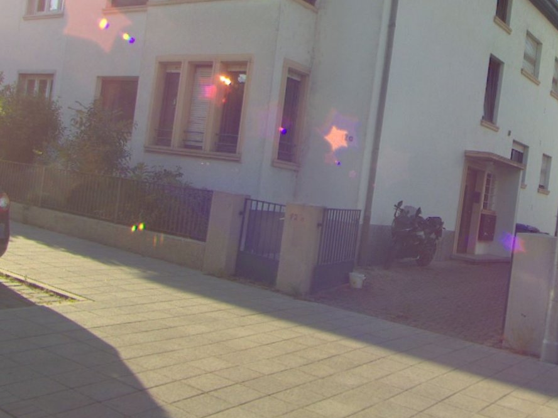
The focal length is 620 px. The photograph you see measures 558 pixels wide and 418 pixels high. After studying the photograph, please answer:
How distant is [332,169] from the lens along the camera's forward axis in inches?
464

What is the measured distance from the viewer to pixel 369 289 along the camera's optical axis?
30.6ft

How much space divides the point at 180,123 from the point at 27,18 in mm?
8761

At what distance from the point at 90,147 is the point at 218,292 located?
5.61 meters

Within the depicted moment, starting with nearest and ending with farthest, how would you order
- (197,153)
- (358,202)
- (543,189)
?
(358,202), (197,153), (543,189)

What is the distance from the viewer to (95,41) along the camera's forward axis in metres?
17.1

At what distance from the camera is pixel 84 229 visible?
11.5 metres

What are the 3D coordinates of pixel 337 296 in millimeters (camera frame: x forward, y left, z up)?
(8501, -816, -1153)

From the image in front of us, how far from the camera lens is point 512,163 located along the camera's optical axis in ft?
49.0

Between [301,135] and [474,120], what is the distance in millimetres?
4860

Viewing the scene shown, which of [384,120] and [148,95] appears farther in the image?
[148,95]

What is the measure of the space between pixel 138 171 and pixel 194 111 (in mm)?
1649

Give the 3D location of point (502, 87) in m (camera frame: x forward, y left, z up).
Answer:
(15.51, -5.84, 3.07)

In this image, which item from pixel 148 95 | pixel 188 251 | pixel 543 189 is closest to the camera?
pixel 188 251

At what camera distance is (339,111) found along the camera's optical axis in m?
11.7

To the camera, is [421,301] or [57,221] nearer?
[421,301]

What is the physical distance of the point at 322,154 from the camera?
1196 cm

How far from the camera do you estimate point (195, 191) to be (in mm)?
10697

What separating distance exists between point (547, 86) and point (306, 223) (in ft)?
43.1

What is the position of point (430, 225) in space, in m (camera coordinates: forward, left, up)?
(12.39, -3.09, -0.32)

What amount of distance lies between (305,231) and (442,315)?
2.07 metres

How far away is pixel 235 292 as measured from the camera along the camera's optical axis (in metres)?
8.22

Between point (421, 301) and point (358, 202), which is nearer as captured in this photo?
point (421, 301)
